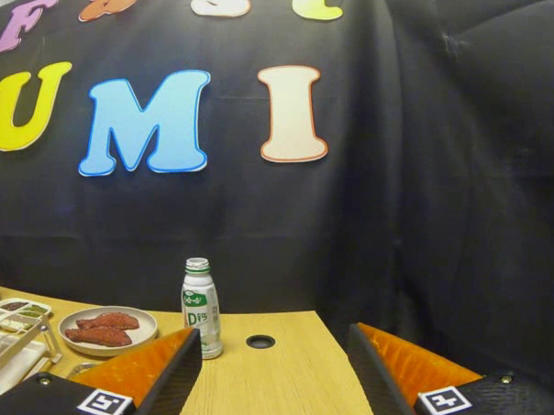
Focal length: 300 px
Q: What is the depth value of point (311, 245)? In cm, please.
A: 70.2 cm
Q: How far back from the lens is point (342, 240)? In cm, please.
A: 71.9 cm
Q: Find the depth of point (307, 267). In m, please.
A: 0.702 m
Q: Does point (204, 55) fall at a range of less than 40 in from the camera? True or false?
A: True
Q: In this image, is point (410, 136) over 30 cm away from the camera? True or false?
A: True
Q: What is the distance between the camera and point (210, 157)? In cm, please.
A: 67.7 cm
